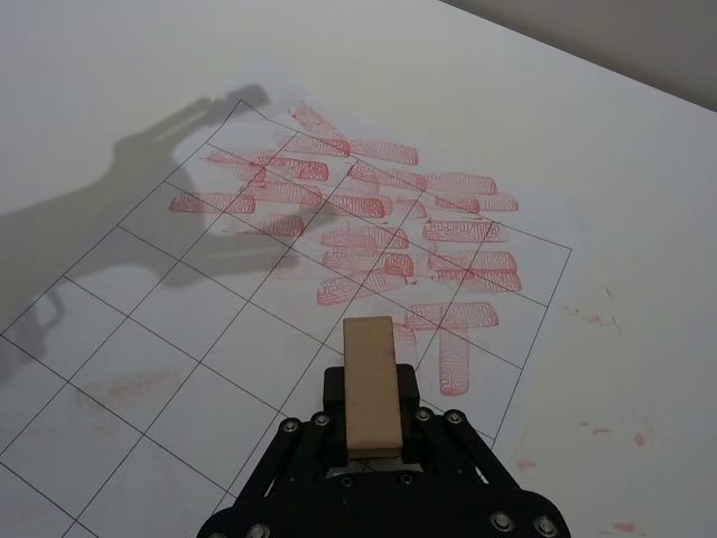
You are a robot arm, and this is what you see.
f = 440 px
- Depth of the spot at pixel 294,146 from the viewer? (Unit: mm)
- 230 mm
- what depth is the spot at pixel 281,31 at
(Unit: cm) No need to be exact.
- 26 cm
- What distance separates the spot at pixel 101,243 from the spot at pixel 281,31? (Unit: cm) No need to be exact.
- 16 cm
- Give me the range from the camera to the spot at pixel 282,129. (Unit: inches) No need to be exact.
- 9 in
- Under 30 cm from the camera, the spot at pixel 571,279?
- yes
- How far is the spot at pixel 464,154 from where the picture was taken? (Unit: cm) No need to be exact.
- 22 cm
